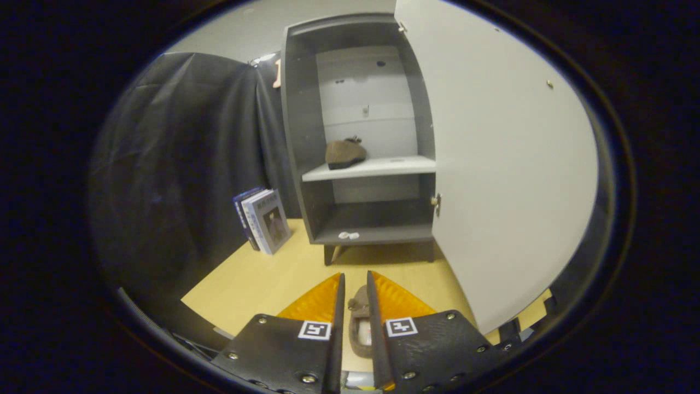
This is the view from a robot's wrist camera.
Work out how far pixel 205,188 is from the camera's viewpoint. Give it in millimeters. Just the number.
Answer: 603
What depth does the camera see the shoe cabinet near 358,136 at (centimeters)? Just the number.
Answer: 63.3
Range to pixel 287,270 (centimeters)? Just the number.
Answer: 52.1
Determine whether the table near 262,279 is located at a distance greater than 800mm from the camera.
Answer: no
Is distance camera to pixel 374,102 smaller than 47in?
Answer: yes
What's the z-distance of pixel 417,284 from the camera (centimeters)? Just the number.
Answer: 42.7
